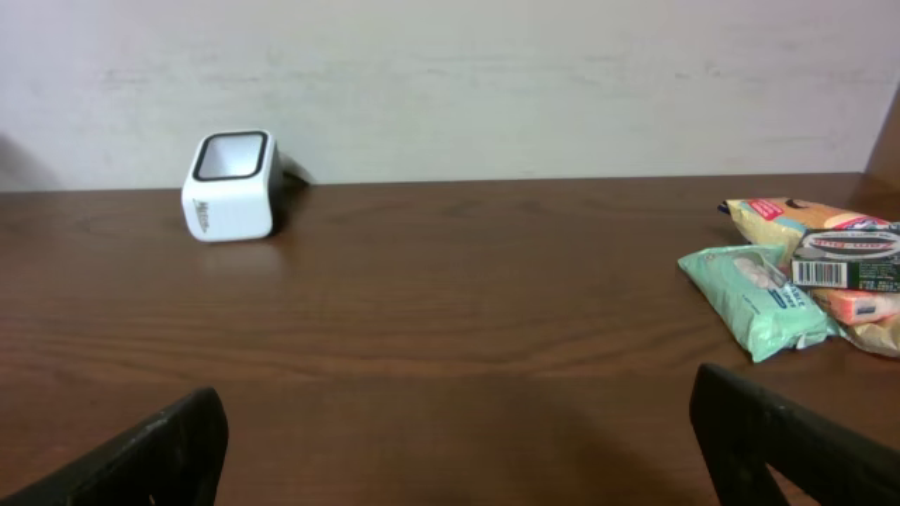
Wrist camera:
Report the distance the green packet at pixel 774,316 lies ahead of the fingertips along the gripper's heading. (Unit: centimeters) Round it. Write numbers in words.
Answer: twenty centimetres
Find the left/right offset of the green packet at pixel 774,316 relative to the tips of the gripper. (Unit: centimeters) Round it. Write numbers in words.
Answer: twenty-three centimetres right
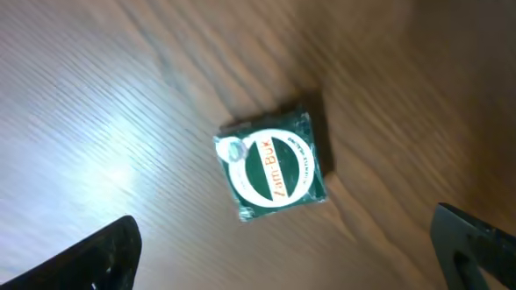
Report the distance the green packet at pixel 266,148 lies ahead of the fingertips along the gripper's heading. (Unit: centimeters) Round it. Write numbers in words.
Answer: nine centimetres
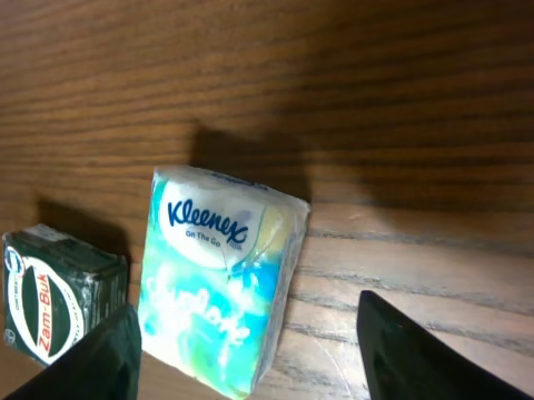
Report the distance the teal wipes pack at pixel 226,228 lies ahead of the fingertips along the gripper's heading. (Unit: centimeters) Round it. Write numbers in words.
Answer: three centimetres
